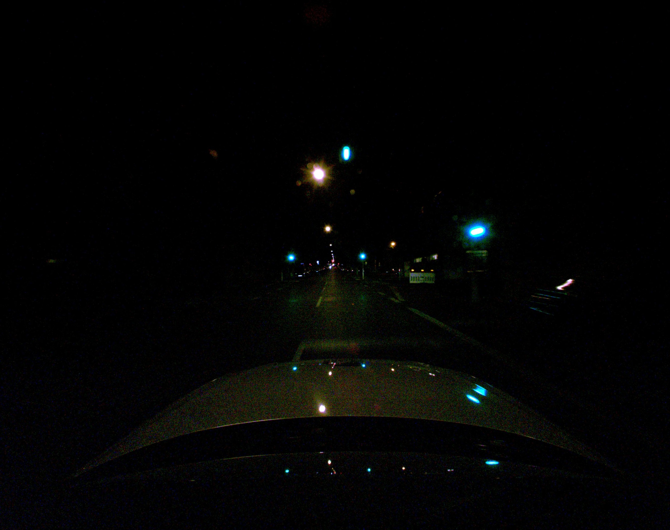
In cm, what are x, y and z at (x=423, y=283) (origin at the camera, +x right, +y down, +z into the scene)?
(698, 167, 2089)

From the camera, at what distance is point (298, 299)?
1219 centimetres

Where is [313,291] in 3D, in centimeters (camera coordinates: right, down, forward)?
(-173, 179, 1654)

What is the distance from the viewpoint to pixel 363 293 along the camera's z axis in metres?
14.3

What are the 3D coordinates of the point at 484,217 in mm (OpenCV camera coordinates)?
(5434, -1697, 9384)

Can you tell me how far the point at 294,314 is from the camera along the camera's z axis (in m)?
8.30

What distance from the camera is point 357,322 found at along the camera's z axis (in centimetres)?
694

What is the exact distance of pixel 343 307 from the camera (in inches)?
370

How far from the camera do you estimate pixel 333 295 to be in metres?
13.6

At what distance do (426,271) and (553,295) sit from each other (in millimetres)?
24964

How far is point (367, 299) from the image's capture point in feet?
38.3

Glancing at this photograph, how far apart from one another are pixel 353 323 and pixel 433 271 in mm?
20455

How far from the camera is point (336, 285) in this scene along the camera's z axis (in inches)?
857

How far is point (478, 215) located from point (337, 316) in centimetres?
634

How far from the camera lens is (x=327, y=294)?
46.2ft
